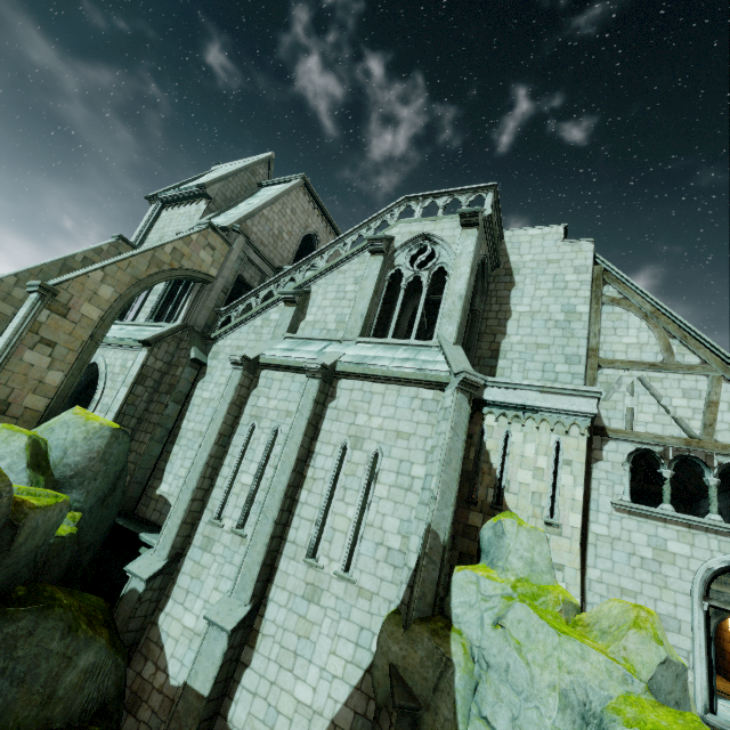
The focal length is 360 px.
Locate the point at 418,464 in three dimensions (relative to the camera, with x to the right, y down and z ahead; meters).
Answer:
(1.29, 2.44, 8.91)

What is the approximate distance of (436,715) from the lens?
634cm

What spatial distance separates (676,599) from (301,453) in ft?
33.3

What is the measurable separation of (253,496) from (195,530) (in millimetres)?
2052

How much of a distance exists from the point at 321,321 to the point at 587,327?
30.4ft

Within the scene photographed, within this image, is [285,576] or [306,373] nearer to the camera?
[285,576]

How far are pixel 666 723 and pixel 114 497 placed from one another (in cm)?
1386

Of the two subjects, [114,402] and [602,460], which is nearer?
[602,460]

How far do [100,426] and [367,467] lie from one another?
8.18 metres

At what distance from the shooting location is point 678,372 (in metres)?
11.1

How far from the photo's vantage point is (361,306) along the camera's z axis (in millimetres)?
12656

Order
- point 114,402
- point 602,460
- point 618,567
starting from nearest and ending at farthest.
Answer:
point 618,567 → point 602,460 → point 114,402

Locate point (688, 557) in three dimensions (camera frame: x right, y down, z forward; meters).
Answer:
(8.30, 4.93, 9.37)

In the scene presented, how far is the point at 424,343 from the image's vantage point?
1095 cm

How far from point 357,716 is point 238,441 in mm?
7311

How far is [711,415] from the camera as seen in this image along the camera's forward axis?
10.4 metres

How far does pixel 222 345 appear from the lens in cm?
1544

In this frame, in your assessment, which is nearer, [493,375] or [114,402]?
[493,375]

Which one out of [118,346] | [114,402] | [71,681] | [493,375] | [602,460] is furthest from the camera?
[118,346]

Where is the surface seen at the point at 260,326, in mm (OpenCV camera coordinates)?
(-4278, -1566, 14961)

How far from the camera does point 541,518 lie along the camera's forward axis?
33.4 feet

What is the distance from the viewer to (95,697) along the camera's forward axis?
7.88 meters

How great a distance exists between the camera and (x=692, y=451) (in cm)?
1022
